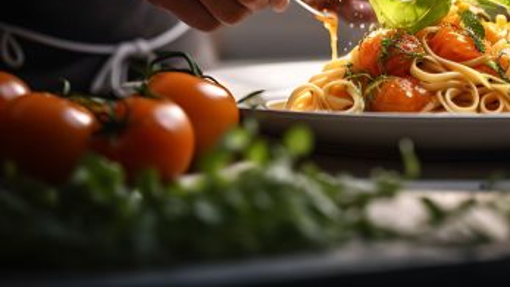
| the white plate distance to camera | 91.6 cm. |
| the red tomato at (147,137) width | 4.5 cm. |
